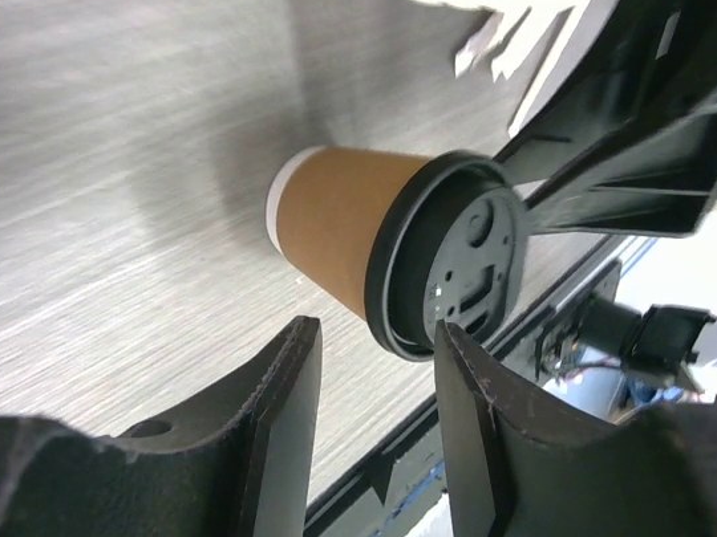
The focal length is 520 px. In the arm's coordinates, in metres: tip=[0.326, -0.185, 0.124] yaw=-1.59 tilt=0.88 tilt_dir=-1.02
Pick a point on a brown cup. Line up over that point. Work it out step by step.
Brown cup: at (331, 198)
Spot straight below the gripper: (185, 224)
Offset right in the image ≈ 0.042 m
Offset up in the image ≈ 0.013 m
Image right, in the arm's axes = (cos(yaw), sin(yaw)) = (cos(-1.59), sin(-1.59)) = (-0.019, -1.000)
Image up, in the arm's axes = (-sin(yaw), cos(yaw)) = (1.000, -0.019)
Move = offset right * image right + offset up * image up = 0.042 * (-0.019, -1.000) + 0.013 * (1.000, -0.019) = (0.012, -0.042) m
New position = tip + move = (0.326, -0.185) + (0.012, -0.042) = (0.338, -0.227) m
Length of the move = sqrt(0.012^2 + (-0.042)^2) = 0.044 m
Lined up before moving (within 0.02 m)? 0.044 >= 0.02, so no
